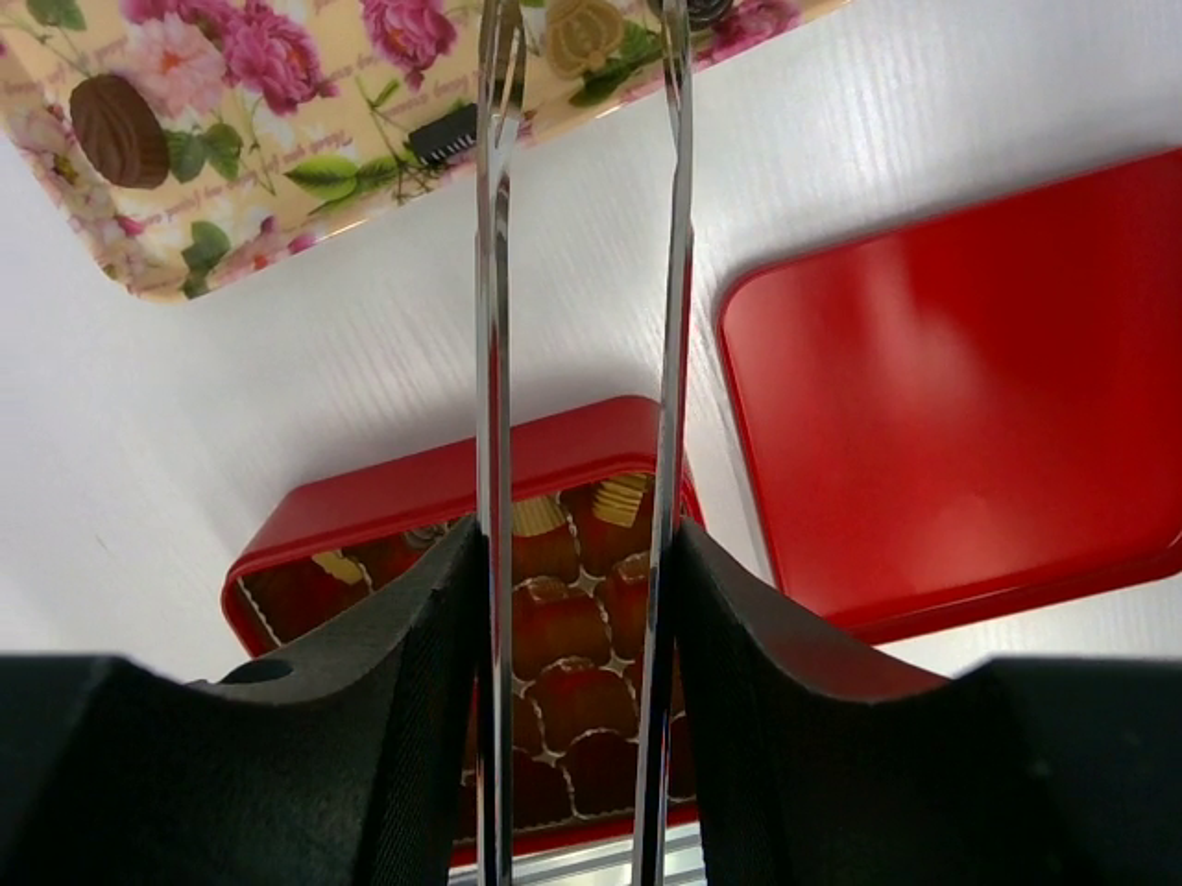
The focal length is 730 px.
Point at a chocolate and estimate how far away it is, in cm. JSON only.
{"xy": [117, 128], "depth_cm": 23.6}
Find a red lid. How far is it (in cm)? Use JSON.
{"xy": [957, 383], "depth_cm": 28.9}
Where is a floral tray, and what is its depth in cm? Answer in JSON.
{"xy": [289, 102], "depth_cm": 24.5}
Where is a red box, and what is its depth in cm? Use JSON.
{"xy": [593, 443], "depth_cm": 26.2}
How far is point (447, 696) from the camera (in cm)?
9.5
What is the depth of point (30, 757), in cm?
3.1
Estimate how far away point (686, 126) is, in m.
0.246
